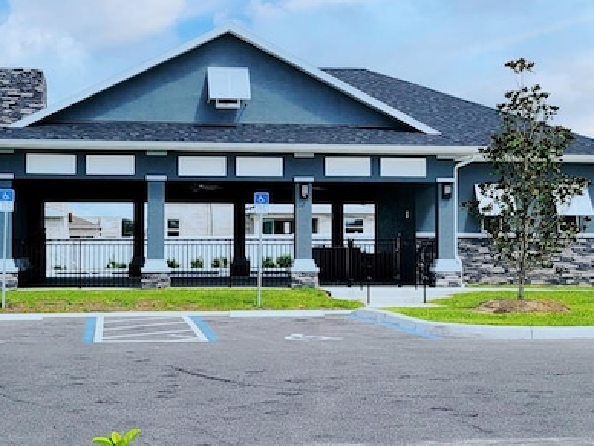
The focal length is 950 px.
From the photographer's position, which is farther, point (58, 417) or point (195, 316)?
point (195, 316)

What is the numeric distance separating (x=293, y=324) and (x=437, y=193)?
10.2 m

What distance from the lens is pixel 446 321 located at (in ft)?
57.7

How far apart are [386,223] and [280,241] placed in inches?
412

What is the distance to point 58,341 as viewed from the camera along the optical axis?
16.0 m

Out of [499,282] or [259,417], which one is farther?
[499,282]

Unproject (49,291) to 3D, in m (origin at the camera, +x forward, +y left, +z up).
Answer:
(24.93, 6.52, -1.81)

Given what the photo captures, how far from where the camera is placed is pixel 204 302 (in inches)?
889

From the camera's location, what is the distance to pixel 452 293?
85.7ft

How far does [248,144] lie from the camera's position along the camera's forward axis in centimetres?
2604

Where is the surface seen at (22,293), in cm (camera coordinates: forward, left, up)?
(2448, 712, -182)

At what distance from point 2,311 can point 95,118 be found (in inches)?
321

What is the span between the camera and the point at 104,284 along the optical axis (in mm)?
28593

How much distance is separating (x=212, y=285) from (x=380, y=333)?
1128cm

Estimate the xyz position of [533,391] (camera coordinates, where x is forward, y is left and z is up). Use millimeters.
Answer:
(10967, -2694, -1915)

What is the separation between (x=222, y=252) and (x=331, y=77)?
18.8 meters

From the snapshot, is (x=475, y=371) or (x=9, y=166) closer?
(x=475, y=371)

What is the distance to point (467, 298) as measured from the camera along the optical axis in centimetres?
2404

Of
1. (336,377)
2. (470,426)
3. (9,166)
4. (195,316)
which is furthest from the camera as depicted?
(9,166)

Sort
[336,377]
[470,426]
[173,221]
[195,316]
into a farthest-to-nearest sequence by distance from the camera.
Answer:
[173,221] > [195,316] > [336,377] > [470,426]

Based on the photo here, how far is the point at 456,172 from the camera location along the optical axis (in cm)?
3033

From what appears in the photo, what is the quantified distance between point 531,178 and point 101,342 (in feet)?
31.9

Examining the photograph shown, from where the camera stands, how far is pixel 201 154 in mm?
26493
